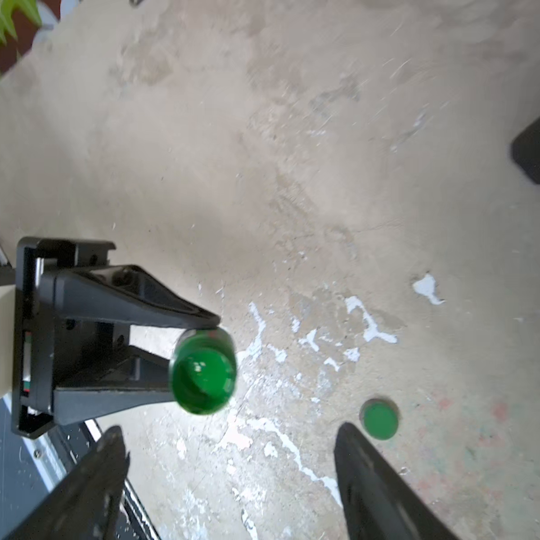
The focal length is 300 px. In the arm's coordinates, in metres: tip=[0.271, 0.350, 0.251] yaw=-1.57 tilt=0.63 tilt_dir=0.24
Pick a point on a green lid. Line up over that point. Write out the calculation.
Green lid: pixel (380, 415)
Where the gripper would land: (267, 354)
Gap right in the image ≈ 0.110 m
Gap up in the image ≈ -0.050 m
Image right, in the arm's axes = (cos(yaw), sin(yaw)) = (cos(-1.57), sin(-1.57)) = (0.001, -1.000)
Image up, in the arm's axes = (-sin(yaw), cos(yaw)) = (1.000, 0.001)
Move = gap right × image right + gap up × image up = 0.110 × (0.001, -1.000) + (-0.050) × (1.000, 0.001) = (-0.050, -0.110) m
Goal = tip + move = (0.271, 0.350) + (-0.050, -0.110) = (0.221, 0.240) m
Distance to move = √((-0.050)² + (-0.110)²) = 0.121 m
Lined up before the move (within 0.02 m)? 0.121 ≥ 0.02, so no
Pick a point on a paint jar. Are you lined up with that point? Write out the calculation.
Paint jar: pixel (202, 368)
Where the gripper would land: (267, 354)
Gap right in the image ≈ -0.019 m
Gap up in the image ≈ 0.015 m (measured parallel to the ground, though from here the point appears below the landing spot)
Image right, in the arm's axes = (cos(yaw), sin(yaw)) = (cos(-1.57), sin(-1.57)) = (0.001, -1.000)
Image up, in the arm's axes = (-sin(yaw), cos(yaw)) = (1.000, 0.001)
Move = gap right × image right + gap up × image up = -0.019 × (0.001, -1.000) + 0.015 × (1.000, 0.001) = (0.015, 0.019) m
Goal = tip + move = (0.271, 0.350) + (0.015, 0.019) = (0.286, 0.369) m
Distance to move = √(0.015² + 0.019²) = 0.024 m
Lined up (within 0.02 m)? 0.024 ≥ 0.02, so no
